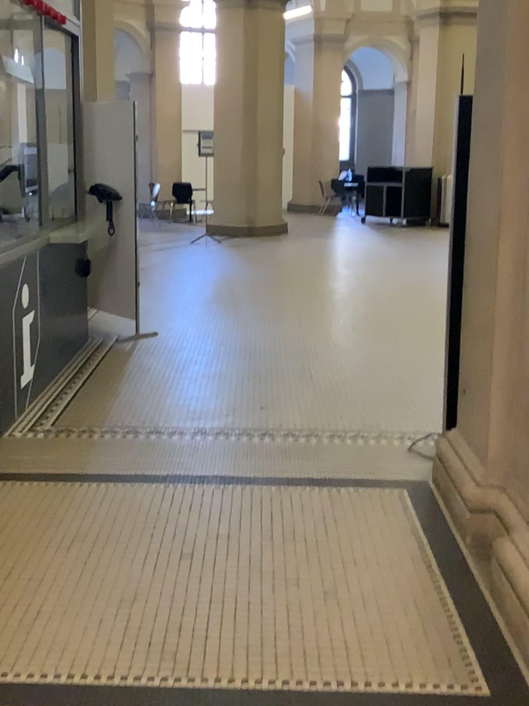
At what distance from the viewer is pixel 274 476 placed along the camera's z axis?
4283 mm

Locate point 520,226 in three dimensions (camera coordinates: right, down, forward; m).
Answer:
(0.86, -0.43, 3.00)

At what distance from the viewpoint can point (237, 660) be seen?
9.21ft

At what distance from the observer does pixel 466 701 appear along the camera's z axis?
104 inches

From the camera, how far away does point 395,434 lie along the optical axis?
15.8 feet

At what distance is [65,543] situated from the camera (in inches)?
140

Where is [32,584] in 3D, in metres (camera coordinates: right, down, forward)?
(-0.84, 0.83, 3.21)

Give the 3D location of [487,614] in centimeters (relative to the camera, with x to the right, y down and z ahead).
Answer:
(74, 87, 309)

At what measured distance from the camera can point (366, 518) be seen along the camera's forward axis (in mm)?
3851

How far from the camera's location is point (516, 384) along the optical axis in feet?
10.1

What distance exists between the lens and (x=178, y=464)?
4.43m

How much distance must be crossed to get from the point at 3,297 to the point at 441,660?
2933 mm

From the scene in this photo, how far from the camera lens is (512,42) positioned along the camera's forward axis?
10.2 ft
